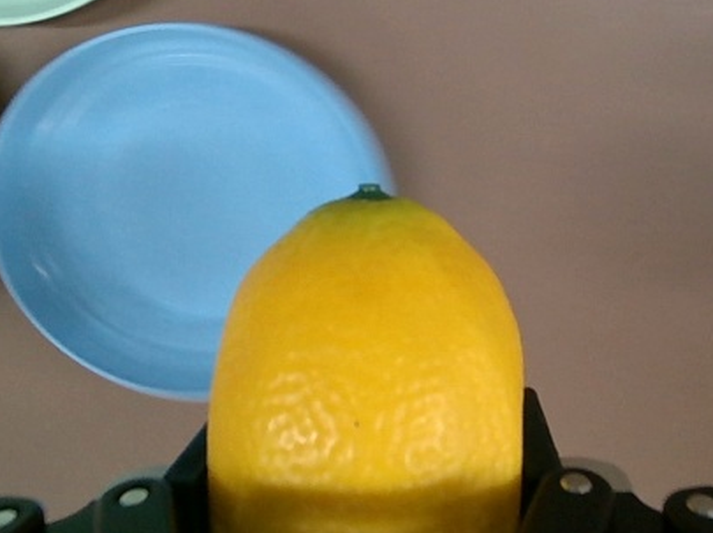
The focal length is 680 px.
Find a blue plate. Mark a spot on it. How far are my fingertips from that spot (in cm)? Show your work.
Where the fingertips would meet: pixel (378, 419), depth ≈ 16.4 cm
Blue plate: pixel (162, 150), depth ≈ 33.5 cm
Forward = object depth - fingertip depth = 33.5 - 16.4 = 17.1 cm
Right of the fingertips ≈ -11.8 cm
Down from the fingertips ≈ -7.0 cm
Straight-line distance = √(forward² + right² + down²) = √(17.1² + (-11.8)² + (-7.0)²) = 21.9 cm
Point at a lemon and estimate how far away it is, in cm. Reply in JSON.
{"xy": [370, 380], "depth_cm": 10.6}
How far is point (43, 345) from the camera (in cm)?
36.8
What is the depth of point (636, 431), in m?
0.40
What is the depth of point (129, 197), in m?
0.34
